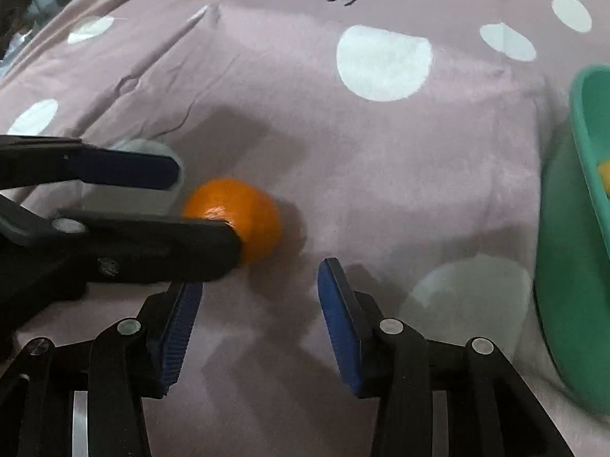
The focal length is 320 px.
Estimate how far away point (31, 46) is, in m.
0.364
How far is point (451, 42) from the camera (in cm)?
23.6
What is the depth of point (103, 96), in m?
0.212
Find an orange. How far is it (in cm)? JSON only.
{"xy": [251, 212], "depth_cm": 12.9}
